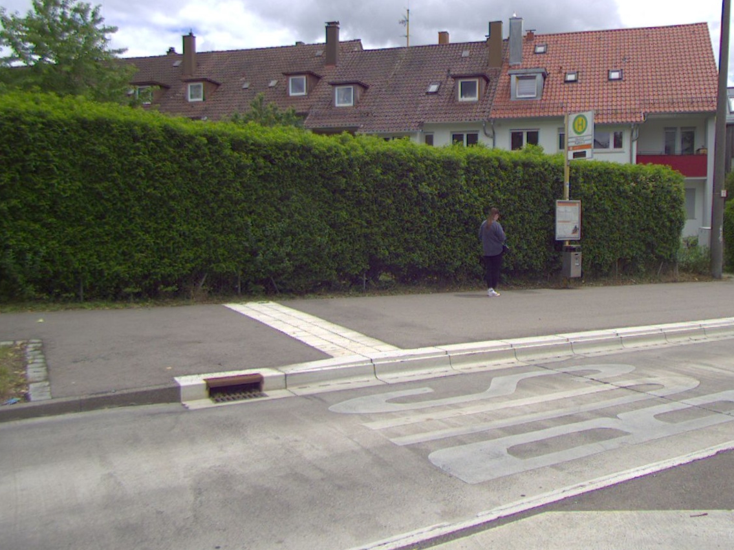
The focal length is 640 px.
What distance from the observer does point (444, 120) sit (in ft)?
102

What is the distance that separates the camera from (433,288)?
1278cm

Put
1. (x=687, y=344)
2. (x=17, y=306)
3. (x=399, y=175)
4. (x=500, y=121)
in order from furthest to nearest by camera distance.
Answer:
(x=500, y=121) > (x=399, y=175) > (x=17, y=306) > (x=687, y=344)

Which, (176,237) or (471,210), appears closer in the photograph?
(176,237)

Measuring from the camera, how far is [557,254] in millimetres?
14892

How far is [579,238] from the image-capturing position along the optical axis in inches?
605

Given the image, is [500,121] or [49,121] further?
[500,121]

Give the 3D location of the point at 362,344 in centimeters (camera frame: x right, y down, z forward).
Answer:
(-4, 77, 745)

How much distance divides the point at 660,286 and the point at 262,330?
33.3 feet

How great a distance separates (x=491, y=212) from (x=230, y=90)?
94.2 ft

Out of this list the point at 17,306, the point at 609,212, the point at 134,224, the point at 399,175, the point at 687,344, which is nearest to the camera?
the point at 687,344

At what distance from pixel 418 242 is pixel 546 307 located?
3.40m

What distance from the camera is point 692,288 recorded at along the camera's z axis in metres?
14.0

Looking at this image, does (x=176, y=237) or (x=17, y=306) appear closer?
(x=17, y=306)

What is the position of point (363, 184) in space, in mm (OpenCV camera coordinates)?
(-57, -1683, 12242)

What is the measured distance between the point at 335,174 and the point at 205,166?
7.74 feet

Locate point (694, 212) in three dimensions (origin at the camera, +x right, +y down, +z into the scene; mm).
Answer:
(15342, -2796, 28522)

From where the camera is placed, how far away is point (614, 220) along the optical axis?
15840 millimetres

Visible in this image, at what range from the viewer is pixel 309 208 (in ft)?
38.6

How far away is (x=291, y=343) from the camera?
7.35 metres

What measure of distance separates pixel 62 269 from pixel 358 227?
16.5ft

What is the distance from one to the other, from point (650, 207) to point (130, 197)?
42.2ft

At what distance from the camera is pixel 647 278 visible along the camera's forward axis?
16060mm
